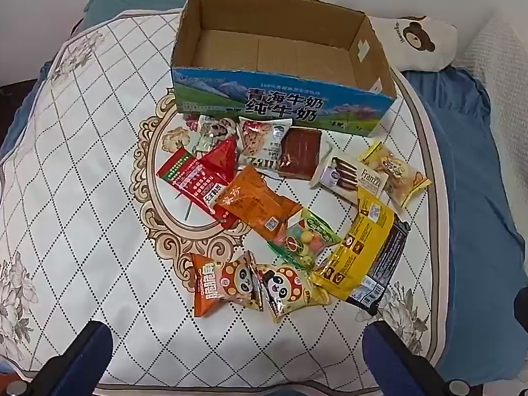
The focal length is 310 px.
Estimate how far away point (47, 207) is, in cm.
37.7
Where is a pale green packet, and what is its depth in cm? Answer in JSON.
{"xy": [307, 235], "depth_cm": 39.8}
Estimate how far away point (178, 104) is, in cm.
40.0
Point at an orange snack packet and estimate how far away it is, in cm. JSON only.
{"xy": [248, 199], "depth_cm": 40.1}
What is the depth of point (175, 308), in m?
0.366
